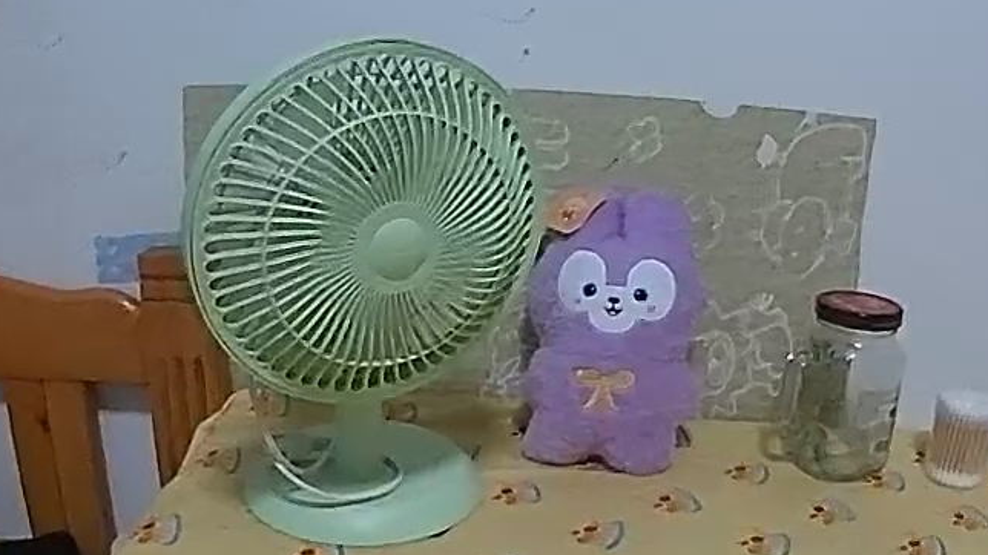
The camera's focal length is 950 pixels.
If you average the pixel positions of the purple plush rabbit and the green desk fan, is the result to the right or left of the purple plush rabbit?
left
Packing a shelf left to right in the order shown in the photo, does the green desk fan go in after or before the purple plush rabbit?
before
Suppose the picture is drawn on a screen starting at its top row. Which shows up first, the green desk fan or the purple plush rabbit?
the green desk fan
